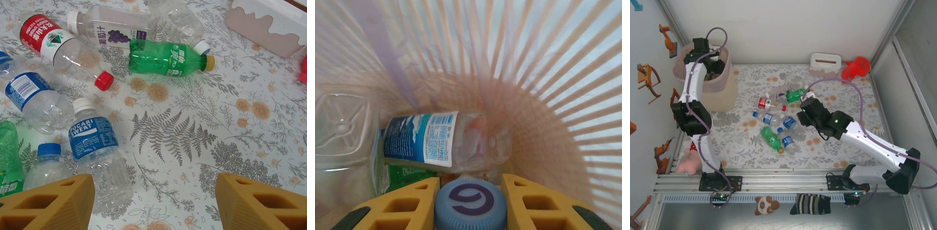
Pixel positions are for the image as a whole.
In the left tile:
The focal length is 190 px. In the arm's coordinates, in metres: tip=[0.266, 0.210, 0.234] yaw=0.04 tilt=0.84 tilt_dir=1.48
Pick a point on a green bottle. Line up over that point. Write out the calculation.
Green bottle: pixel (165, 58)
Where the gripper would land: (135, 186)
Offset right in the image ≈ 0.041 m
Offset up in the image ≈ 0.205 m
Image right, in the arm's axes = (cos(yaw), sin(yaw)) = (cos(0.04), sin(0.04)) = (0.999, 0.040)
Image up, in the arm's axes = (-sin(yaw), cos(yaw)) = (-0.040, 0.999)
Move = offset right × image right + offset up × image up = 0.041 × (0.999, 0.040) + 0.205 × (-0.040, 0.999) = (0.033, 0.206) m
New position = tip + move = (0.266, 0.210) + (0.033, 0.206) = (0.299, 0.416) m
Distance to move = √(0.033² + 0.206²) = 0.209 m
Lined up already (within 0.02 m)? 0.209 ≥ 0.02, so no
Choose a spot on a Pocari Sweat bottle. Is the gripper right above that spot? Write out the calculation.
Pocari Sweat bottle: pixel (96, 153)
Where the gripper would land: (135, 186)
Offset right in the image ≈ -0.056 m
Offset up in the image ≈ 0.041 m
Image right, in the arm's axes = (cos(yaw), sin(yaw)) = (cos(0.04), sin(0.04)) = (0.999, 0.040)
Image up, in the arm's axes = (-sin(yaw), cos(yaw)) = (-0.040, 0.999)
Move = offset right × image right + offset up × image up = -0.056 × (0.999, 0.040) + 0.041 × (-0.040, 0.999) = (-0.058, 0.039) m
New position = tip + move = (0.266, 0.210) + (-0.058, 0.039) = (0.208, 0.249) m
Distance to move = √((-0.058)² + 0.039²) = 0.070 m
Lined up (within 0.02 m)? 0.070 ≥ 0.02, so no
